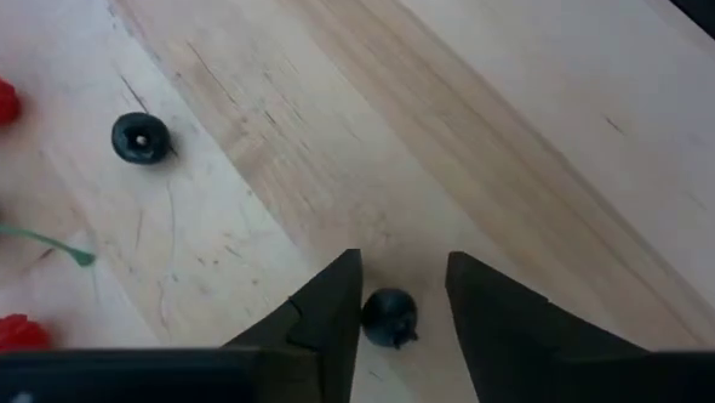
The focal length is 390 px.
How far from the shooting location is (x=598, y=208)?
0.102m

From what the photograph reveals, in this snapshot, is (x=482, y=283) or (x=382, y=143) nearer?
(x=482, y=283)

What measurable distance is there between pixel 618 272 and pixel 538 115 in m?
0.047

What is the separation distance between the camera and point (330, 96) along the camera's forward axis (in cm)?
11.2

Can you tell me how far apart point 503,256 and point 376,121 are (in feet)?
0.164

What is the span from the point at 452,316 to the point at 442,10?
87 millimetres

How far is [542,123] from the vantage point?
0.352 ft

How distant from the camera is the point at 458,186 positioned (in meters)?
0.106

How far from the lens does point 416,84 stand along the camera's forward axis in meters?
0.111

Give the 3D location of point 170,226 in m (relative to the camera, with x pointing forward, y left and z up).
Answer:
(0.108, 0.051, -0.007)

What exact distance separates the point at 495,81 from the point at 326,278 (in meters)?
0.073

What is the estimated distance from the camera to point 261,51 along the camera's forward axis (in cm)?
11.6

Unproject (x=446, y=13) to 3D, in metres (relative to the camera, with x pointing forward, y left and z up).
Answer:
(0.115, -0.026, 0.056)

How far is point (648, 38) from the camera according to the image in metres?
0.110

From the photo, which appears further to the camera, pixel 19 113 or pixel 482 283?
pixel 19 113

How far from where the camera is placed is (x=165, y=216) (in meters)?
0.109
